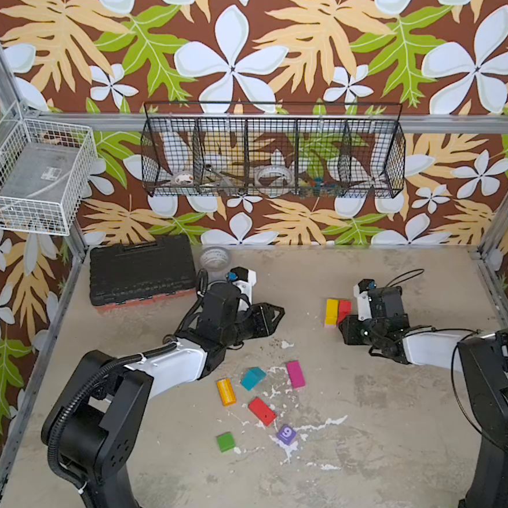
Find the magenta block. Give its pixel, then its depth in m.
(293, 367), 0.992 m
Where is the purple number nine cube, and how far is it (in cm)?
(287, 434), 87.6 cm
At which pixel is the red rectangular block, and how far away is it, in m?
(258, 405), 0.938 m
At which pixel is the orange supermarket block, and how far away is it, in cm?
(226, 388), 94.6 cm
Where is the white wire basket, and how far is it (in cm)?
(34, 174), 87.5 cm
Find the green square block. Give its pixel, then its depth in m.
(225, 441), 0.880 m
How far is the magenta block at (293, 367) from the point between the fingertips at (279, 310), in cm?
15.6
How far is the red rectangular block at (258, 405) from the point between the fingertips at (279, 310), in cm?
21.6
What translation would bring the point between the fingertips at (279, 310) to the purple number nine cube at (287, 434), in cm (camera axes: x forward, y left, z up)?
-4.8, -1.4, -25.2
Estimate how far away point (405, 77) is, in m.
0.889
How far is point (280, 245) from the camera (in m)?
1.271
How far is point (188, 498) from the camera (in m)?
0.812
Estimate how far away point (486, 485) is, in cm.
61.8
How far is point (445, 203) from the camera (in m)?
1.152
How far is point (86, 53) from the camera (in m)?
0.849
